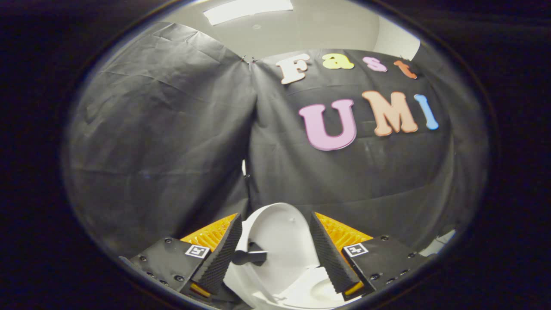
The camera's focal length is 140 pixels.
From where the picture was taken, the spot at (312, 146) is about 28.7 inches away.
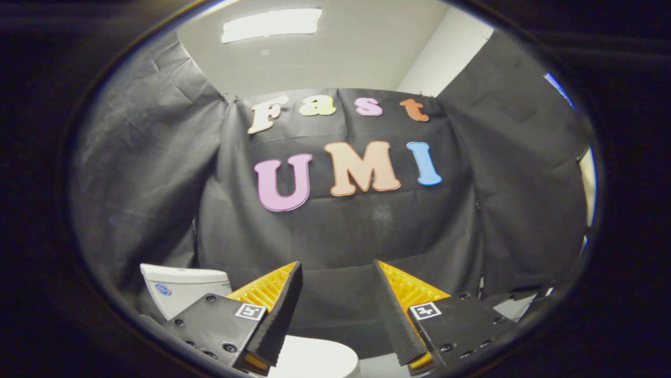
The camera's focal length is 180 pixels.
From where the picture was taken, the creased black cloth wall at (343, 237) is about 28.0 inches away.
